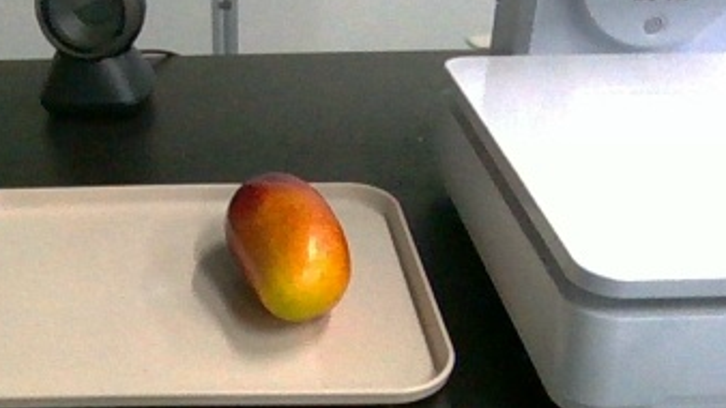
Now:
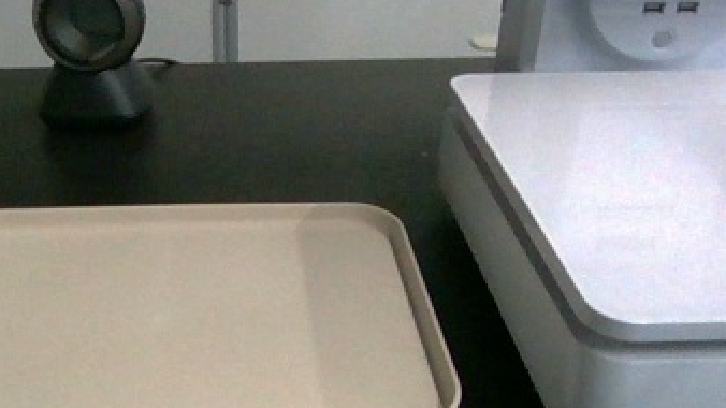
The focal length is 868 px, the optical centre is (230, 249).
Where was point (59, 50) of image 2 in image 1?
[60, 37]
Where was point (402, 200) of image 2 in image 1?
[398, 181]
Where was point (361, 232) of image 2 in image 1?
[358, 211]
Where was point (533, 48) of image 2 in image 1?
[527, 33]
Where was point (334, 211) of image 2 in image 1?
[330, 191]
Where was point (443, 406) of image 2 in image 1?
[436, 371]
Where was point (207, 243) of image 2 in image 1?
[206, 221]
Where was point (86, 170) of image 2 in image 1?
[87, 154]
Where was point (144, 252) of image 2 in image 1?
[144, 229]
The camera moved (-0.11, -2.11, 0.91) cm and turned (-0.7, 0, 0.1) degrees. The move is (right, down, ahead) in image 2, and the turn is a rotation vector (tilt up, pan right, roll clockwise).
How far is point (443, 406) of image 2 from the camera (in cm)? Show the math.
Match in image 1: (436, 371)
Lens distortion: small
With the camera's turn undone = (436, 371) rotated by (0.7, 0, -0.1) degrees = (436, 360)
Disparity in y = 360 - 406 = -46 px
Pixels from centre = 360 - 249 = 111 px
Depth = (focal length × move down - pixels from centre × move ahead) / disparity = (868 × (-2.11) - 111 × 0.91) / (-46) = (-1831.48 - 101.01) / (-46) = -1932.49 / (-46) = 42.0 cm
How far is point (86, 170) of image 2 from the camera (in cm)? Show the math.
Match in image 1: (87, 154)
Lens distortion: small
With the camera's turn undone = (87, 154) rotated by (0.7, 0, -0.1) degrees = (87, 144)
Disparity in y = 144 - 170 = -26 px
Pixels from centre = 144 - 249 = -105 px
Depth = (focal length × move down - pixels from centre × move ahead) / disparity = (868 × (-2.11) - (-105) × 0.91) / (-26) = (-1831.48 - (-95.55)) / (-26) = -1735.93 / (-26) = 66.8 cm
